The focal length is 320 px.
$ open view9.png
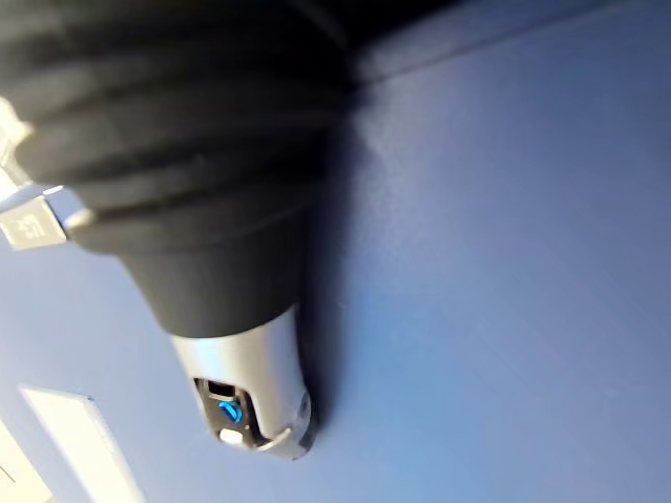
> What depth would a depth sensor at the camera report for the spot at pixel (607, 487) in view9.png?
3.3 in.
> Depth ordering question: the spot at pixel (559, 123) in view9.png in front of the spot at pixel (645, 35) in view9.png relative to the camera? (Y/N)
N.
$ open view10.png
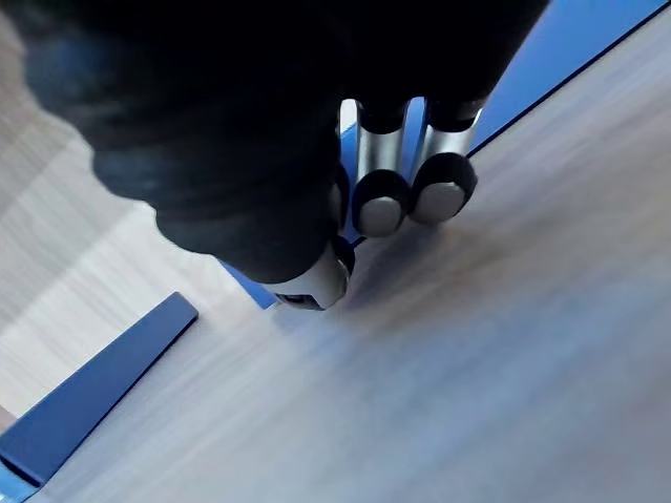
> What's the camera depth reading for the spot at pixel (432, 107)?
4.5 in.
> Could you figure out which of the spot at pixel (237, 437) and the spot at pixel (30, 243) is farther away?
The spot at pixel (30, 243).
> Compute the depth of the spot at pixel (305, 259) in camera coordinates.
3.2 in.
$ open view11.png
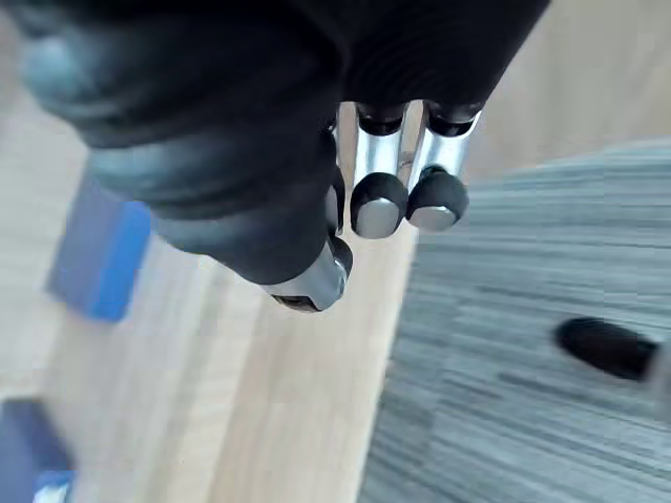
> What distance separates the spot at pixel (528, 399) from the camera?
20.1 in.
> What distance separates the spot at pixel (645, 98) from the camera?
15.9 in.
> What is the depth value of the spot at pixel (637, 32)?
13.0 in.
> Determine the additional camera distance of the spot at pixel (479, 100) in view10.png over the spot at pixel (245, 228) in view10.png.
1.5 in.
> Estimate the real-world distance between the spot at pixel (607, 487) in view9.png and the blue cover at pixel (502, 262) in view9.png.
2.9 in.
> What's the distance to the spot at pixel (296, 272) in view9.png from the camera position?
2.9 in.
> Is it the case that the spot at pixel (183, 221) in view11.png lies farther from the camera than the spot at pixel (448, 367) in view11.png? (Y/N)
N.
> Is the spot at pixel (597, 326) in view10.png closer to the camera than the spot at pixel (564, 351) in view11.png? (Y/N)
Y.
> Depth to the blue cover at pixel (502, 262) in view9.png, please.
2.9 in.
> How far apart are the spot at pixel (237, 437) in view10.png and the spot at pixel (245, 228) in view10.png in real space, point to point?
2.6 in.
